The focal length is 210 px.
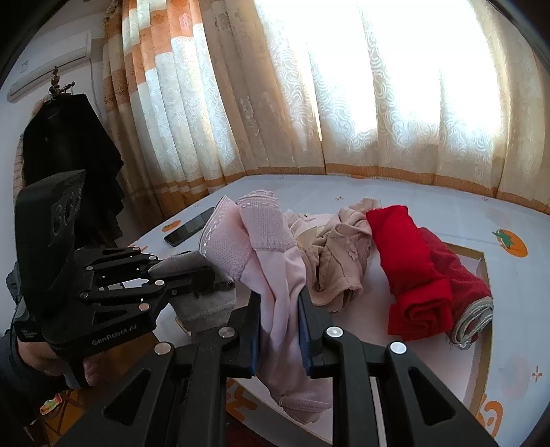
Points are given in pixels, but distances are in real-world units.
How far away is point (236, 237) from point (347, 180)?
0.508 meters

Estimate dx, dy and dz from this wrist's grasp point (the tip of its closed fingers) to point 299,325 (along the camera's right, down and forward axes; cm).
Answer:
(0.9, 0.6, -3.5)

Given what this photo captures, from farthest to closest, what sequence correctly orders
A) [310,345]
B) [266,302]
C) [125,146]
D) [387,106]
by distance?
[125,146]
[387,106]
[266,302]
[310,345]

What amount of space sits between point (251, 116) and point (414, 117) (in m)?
0.486

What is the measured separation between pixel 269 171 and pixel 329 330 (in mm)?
696

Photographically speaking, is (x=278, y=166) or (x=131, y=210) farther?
(x=131, y=210)

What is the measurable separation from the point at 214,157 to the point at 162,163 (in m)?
0.475

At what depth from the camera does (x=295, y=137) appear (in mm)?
580

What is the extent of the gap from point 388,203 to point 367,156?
16.9 centimetres

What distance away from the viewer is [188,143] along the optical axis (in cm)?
78.4

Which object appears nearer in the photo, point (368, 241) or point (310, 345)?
point (310, 345)

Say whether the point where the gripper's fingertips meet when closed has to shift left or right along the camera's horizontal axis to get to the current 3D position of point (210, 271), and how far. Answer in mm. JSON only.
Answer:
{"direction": "left", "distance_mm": 59}

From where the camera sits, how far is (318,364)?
0.064 metres

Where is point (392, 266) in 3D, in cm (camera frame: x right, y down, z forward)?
(11.0, 2.9, 18.0)

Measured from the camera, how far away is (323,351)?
70mm

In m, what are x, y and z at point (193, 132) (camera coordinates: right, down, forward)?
(-0.335, -0.412, 0.724)

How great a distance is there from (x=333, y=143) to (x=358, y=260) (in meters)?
0.423

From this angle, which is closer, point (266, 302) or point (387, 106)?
point (266, 302)

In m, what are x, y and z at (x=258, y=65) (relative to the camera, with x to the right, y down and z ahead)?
(-0.055, -0.489, 0.456)

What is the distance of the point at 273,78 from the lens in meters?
0.473

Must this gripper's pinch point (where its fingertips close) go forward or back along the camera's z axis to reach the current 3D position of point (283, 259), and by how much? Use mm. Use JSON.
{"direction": "back", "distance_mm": 28}

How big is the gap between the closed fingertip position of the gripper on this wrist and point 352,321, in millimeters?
114

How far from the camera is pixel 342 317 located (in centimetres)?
20.4

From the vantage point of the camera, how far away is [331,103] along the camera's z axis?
439mm

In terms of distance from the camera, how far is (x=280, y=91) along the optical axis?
1.615 feet

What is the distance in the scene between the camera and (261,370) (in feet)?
0.300

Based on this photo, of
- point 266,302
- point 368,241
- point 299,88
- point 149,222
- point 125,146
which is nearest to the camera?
point 266,302
